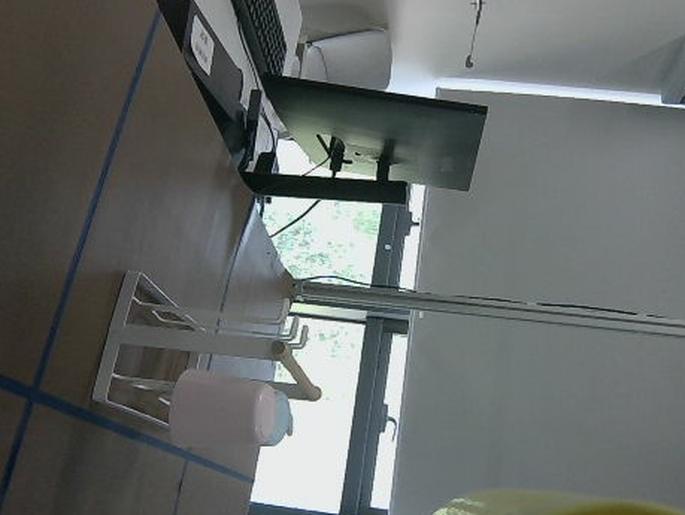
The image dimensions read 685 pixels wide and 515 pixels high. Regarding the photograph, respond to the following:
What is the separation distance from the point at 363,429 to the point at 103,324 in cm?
211.5

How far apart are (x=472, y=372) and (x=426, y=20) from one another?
1.27m

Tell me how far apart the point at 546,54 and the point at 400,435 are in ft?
4.87

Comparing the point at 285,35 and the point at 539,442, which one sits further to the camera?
the point at 539,442

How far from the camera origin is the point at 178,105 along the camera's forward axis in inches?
30.91

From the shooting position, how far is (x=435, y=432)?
2.43 m

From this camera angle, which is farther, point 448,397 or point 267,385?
point 448,397

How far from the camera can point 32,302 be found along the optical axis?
549mm

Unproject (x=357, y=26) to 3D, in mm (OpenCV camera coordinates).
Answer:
(56, -850, 2573)

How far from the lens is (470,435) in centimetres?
241.3

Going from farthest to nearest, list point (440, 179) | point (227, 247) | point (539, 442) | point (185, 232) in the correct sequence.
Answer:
1. point (539, 442)
2. point (440, 179)
3. point (227, 247)
4. point (185, 232)

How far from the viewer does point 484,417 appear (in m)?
2.42

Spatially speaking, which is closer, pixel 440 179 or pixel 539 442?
pixel 440 179

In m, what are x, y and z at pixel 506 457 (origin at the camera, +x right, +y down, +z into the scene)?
(0.568, 0.693, 2.374)

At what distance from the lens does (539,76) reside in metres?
2.68

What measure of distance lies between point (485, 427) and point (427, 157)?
4.943ft

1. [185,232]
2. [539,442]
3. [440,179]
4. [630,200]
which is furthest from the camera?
[630,200]

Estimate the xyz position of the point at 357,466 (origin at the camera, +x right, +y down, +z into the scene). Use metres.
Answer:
(0.057, 0.797, 2.625)

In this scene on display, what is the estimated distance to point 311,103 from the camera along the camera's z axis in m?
1.02

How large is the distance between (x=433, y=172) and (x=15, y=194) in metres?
0.85

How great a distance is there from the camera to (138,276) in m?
0.70

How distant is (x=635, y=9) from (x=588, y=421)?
139.0 centimetres

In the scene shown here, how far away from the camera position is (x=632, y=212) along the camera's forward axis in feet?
8.61
